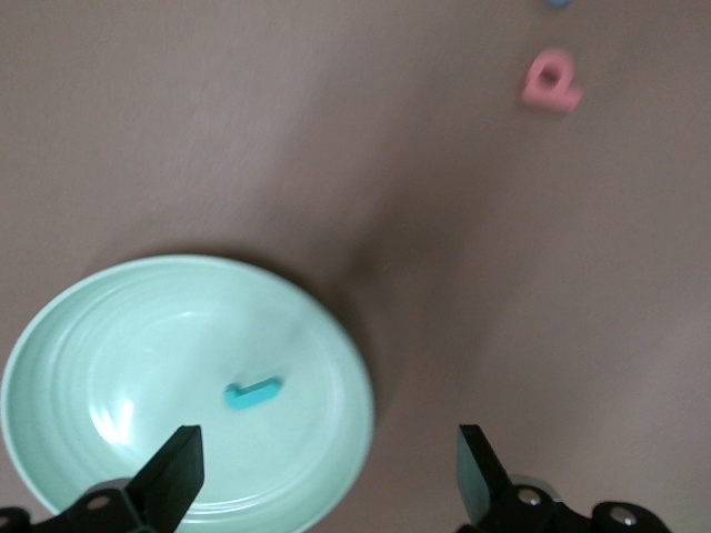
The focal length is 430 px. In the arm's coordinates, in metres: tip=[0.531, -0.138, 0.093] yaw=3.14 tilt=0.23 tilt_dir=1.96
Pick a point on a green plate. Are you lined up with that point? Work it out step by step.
Green plate: pixel (167, 334)
Going straight down, the gripper lands at: (327, 341)
Offset right in the image ≈ -0.090 m
Offset up in the image ≈ 0.004 m
Image right, in the arm's axes = (cos(yaw), sin(yaw)) = (cos(3.14), sin(3.14)) = (-1.000, 0.002)
Image up, in the arm's axes = (-sin(yaw), cos(yaw)) = (-0.002, -1.000)
Move = offset right × image right + offset up × image up = -0.090 × (-1.000, 0.002) + 0.004 × (-0.002, -1.000) = (0.090, -0.004) m
Goal = tip + move = (0.531, -0.138) + (0.090, -0.004) = (0.621, -0.142) m
Length of the move = √(0.090² + (-0.004)²) = 0.090 m
Lined up (within 0.02 m)? 0.090 ≥ 0.02, so no
